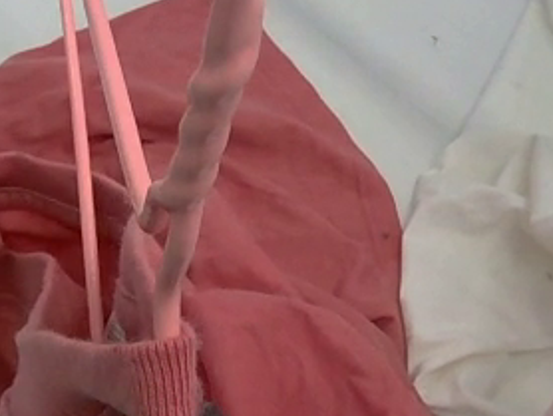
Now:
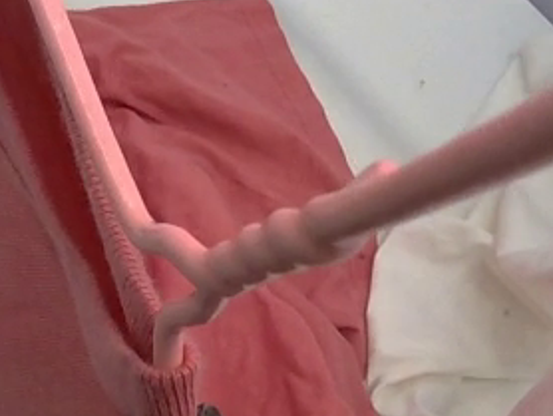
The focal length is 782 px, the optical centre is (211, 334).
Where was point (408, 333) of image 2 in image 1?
[445, 314]
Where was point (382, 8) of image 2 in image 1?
out of view
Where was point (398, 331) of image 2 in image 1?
[435, 313]
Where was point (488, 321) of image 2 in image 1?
[530, 288]
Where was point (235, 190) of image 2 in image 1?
[249, 187]
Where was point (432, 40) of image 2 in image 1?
out of view
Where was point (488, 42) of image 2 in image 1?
out of view
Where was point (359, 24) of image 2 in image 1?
out of view
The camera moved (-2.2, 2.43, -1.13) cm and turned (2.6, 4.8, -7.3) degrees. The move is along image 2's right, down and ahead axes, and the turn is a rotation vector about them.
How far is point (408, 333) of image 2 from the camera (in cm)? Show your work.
Same point in image 1: (445, 314)
Lens distortion: small
Without the rotation = (445, 314) rotated by (-2.6, -4.8, 7.3) degrees = (374, 375)
Shift in y = 375 − 333 = 42 px
Pixels from centre = 375 − 334 = 41 px
Depth = (focal length × move down − pixels from centre × move ahead) ÷ shift = (782 × 2.43 − 41 × (-1.13)) ÷ 42 = (1900.26 − (-46.33)) ÷ 42 = 1946.59 ÷ 42 = 46.3 cm
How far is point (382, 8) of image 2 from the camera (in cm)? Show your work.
Same point in image 1: out of view, so can't triangulate
Depth ≈ 61.7 cm
